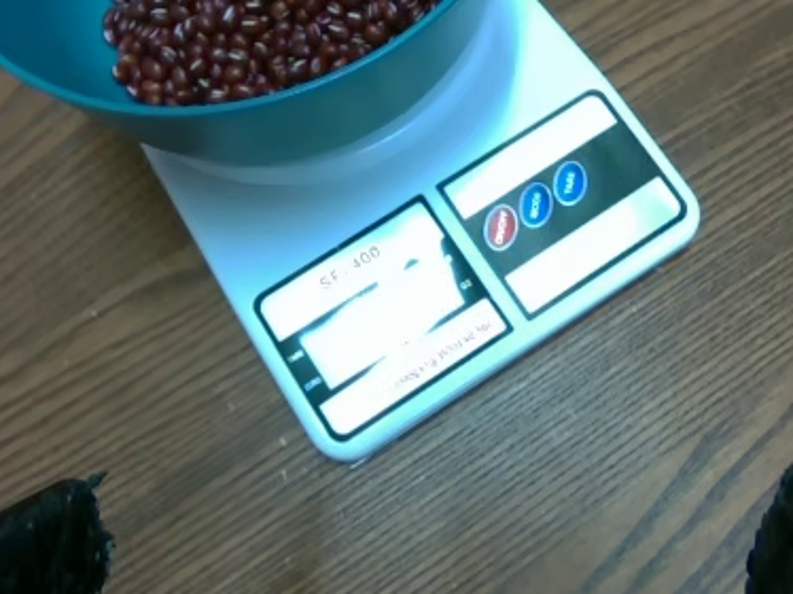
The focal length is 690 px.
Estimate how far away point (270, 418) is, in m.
0.237
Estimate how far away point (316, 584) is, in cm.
21.9
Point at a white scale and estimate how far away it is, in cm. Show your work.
Location: (408, 253)
Edges: (238, 314), (612, 89)
Size in pixels = √((612 − 238)² + (314 − 89)²) = 436 px
Physical size ≈ 15.1 cm
Distance from the camera = focal length × physical size ÷ size in pixels = 690 × 15.1 ÷ 436 = 23.9 cm
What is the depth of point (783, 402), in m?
0.228
